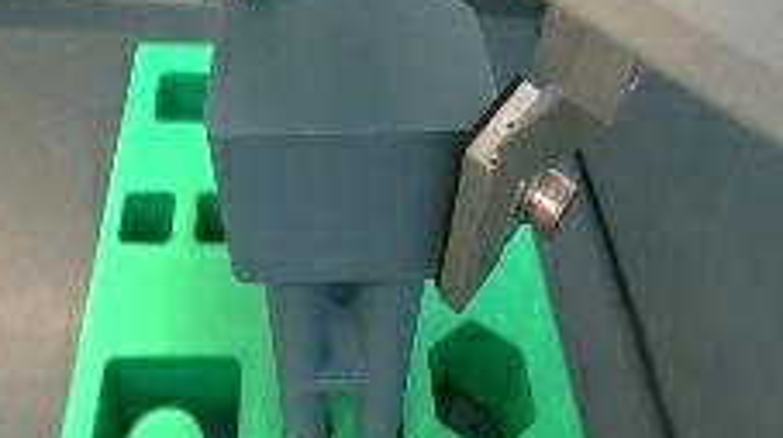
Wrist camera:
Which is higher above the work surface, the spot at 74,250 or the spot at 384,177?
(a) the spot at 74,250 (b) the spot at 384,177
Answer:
b
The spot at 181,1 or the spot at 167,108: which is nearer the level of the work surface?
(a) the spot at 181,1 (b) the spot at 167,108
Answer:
a
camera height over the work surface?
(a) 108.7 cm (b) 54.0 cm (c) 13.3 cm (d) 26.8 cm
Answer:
d
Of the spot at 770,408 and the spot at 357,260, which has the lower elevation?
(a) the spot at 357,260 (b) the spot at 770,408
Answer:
b
